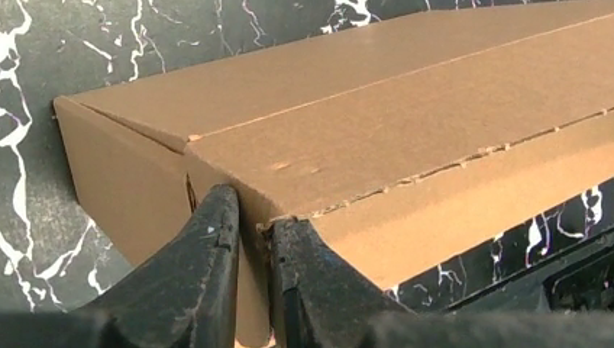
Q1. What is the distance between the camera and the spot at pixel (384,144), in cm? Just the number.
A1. 16

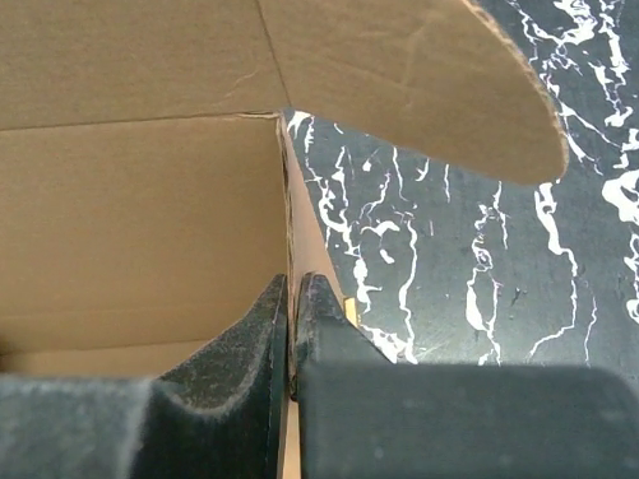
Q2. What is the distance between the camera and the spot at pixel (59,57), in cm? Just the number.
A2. 12

